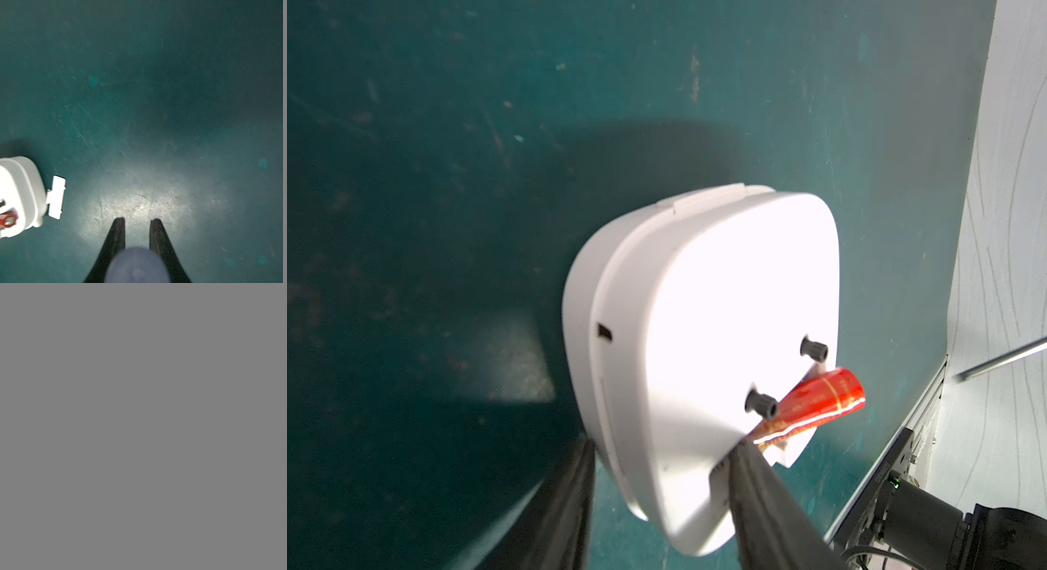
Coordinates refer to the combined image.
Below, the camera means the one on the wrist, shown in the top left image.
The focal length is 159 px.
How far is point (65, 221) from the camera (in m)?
0.228
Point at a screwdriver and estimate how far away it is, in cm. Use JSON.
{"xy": [136, 267], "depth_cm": 5.6}
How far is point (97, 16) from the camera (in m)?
0.197
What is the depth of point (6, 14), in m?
0.221
